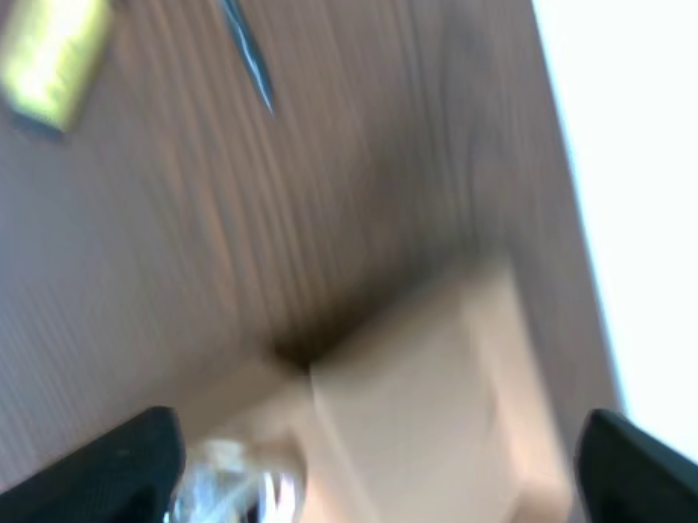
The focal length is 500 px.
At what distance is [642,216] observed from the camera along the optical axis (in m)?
0.428

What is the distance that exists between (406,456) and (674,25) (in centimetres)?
39.2

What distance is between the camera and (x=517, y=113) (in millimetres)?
431

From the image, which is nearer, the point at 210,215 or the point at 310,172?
the point at 210,215

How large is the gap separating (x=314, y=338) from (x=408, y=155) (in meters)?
0.156

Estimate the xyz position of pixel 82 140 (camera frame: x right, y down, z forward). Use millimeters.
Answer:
(-150, -68, 286)

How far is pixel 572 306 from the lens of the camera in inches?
18.91

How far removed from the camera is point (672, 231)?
409mm

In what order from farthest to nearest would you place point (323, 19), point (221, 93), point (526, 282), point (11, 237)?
1. point (526, 282)
2. point (323, 19)
3. point (221, 93)
4. point (11, 237)

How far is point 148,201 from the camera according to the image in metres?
0.303

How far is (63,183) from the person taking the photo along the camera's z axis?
28.3 cm

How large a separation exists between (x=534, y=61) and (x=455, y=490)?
38.8 cm

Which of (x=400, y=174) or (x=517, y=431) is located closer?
(x=400, y=174)

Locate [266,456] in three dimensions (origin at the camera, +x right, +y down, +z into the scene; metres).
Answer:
(-0.057, 0.136, 0.348)

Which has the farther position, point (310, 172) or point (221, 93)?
point (310, 172)

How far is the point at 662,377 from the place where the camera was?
471 mm

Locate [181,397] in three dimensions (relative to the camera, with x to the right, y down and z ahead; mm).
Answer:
(-106, 86, 319)

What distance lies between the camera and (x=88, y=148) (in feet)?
0.943

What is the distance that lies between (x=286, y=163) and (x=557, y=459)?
1.293 feet

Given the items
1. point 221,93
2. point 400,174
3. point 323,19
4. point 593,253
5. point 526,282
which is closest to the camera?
point 221,93

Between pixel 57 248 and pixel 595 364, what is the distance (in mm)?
488

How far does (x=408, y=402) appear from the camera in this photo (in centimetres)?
39.8

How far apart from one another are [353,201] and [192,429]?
0.189 metres
